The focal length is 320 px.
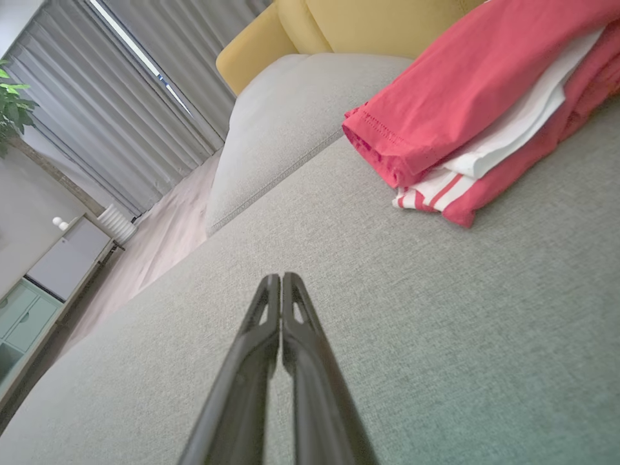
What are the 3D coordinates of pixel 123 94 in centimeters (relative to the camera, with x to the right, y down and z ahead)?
(-197.5, -147.0, 327.6)

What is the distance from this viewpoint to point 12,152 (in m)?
2.80

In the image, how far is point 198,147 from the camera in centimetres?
364.2

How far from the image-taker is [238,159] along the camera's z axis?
0.77 meters

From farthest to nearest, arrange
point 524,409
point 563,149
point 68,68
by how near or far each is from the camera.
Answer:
point 68,68
point 563,149
point 524,409

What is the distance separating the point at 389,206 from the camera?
24.4cm

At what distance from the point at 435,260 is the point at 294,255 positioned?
0.377 feet

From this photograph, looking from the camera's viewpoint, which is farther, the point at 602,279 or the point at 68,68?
the point at 68,68

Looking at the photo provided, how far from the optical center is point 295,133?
2.131 feet

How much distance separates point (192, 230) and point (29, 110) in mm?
2129

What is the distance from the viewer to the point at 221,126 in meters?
3.57

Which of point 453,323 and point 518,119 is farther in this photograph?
point 518,119

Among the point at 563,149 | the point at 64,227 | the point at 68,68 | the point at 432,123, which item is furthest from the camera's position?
the point at 68,68

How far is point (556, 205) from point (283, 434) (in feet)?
0.61

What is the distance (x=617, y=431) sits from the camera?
10.7 centimetres

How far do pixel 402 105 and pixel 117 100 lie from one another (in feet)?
12.92

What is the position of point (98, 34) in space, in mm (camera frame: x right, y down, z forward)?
(-2063, -1946, 2997)

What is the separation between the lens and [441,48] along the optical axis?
0.25 m

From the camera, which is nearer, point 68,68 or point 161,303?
point 161,303

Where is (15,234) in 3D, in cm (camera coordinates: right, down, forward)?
(-243.5, 0.1, 235.5)

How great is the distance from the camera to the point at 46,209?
108.72 inches

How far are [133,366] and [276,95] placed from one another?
0.94 meters

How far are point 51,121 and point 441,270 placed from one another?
440.2 centimetres
